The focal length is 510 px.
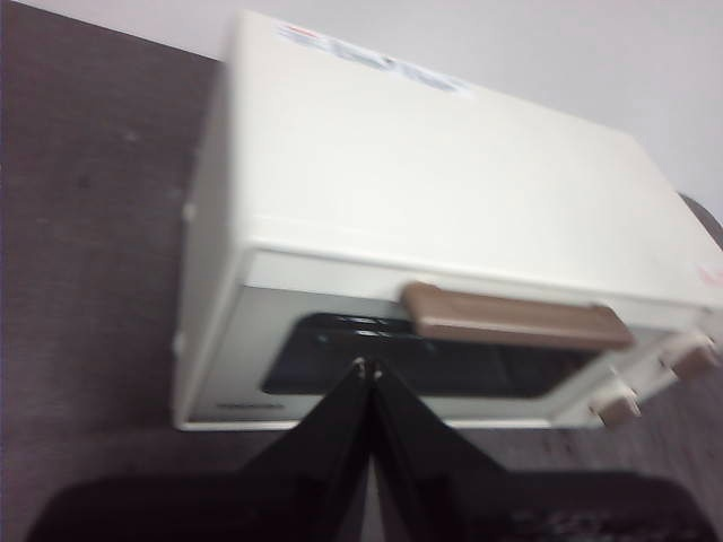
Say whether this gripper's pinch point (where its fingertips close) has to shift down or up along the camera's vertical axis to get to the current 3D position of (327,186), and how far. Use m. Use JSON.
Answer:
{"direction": "up", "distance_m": 0.071}

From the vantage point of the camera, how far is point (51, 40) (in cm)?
55.9

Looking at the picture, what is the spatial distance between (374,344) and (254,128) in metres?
0.136

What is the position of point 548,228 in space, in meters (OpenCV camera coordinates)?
(0.105, -0.025, 0.303)

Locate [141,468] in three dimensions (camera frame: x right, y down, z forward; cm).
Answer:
(-14.3, 12.3, 32.3)

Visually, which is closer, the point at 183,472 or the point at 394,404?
the point at 394,404

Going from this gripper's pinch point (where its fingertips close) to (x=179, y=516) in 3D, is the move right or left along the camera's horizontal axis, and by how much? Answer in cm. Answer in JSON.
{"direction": "left", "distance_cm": 2.0}

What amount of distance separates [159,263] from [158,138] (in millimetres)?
168

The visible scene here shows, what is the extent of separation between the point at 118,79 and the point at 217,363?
1.401ft

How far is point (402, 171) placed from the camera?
0.284m

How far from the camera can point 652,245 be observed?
33.9 cm

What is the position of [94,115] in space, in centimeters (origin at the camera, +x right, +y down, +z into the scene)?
(-27.3, -15.5, 51.1)

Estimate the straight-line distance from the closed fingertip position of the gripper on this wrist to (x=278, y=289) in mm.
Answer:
122

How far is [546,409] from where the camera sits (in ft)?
1.390

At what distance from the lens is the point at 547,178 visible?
0.346 meters

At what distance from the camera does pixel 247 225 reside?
21.3cm

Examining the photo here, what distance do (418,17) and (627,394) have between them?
481mm

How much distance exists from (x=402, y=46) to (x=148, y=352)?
1.579 ft

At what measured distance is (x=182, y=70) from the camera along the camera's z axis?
0.619 m

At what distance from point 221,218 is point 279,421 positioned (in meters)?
0.165

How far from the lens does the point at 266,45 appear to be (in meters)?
0.319

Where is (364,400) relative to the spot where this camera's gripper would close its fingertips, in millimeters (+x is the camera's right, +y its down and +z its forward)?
(-2, -3, -17)

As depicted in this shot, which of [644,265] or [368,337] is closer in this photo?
[368,337]

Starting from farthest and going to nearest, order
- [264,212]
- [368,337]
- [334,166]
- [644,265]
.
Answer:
[644,265], [368,337], [334,166], [264,212]

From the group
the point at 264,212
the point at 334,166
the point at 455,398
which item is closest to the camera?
the point at 264,212

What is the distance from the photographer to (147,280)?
413 millimetres
